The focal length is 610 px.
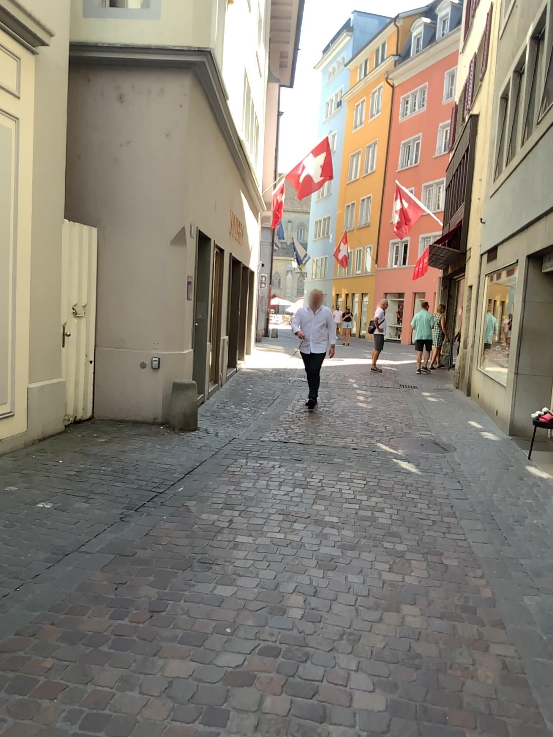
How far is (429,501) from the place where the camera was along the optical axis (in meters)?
4.73

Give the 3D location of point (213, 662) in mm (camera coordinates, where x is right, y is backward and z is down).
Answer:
(-252, -2391, 1154)

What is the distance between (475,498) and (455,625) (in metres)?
2.19

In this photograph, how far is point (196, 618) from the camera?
2.72 m

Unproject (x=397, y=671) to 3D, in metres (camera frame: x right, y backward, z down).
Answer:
(0.47, -2.43, 1.21)

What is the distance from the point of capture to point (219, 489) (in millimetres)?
4664

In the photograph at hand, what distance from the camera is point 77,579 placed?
3.08 m

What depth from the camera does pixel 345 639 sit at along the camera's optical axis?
8.63 ft

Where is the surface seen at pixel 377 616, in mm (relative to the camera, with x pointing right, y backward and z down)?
(465, -2863, 1167)

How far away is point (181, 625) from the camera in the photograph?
8.73ft

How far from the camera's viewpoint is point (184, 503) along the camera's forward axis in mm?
4293

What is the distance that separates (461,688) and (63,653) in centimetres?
155

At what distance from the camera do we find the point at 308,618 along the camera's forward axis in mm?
2775

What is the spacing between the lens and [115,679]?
226cm
